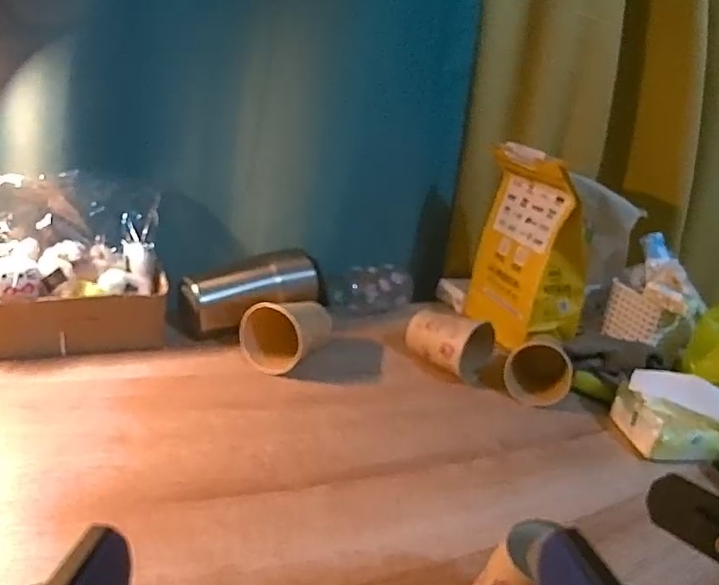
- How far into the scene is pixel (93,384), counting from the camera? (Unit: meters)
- 0.444 meters from the camera.
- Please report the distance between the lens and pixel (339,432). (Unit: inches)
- Depth: 17.5 inches.
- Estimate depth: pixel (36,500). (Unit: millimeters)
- 292 millimeters.
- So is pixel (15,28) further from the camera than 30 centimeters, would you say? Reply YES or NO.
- YES
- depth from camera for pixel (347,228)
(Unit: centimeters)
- 70.4 centimeters.
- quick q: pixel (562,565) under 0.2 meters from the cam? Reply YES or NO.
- YES
